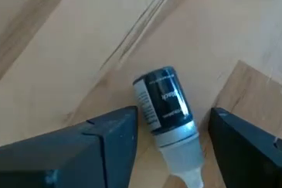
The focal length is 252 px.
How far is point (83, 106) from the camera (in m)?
0.10
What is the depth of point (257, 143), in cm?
7.1
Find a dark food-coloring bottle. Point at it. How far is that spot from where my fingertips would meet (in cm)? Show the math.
Where the fingertips would meet: pixel (178, 116), depth ≈ 10.9 cm
Dark food-coloring bottle: pixel (163, 106), depth ≈ 8.6 cm
Forward = object depth - fingertip depth = 8.6 - 10.9 = -2.3 cm
Right of the fingertips ≈ -0.7 cm
Down from the fingertips ≈ -0.7 cm
Total distance = sqrt(forward^2 + right^2 + down^2) = sqrt((-2.3)^2 + (-0.7)^2 + (-0.7)^2) = 2.5 cm
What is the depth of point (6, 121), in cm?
10.2
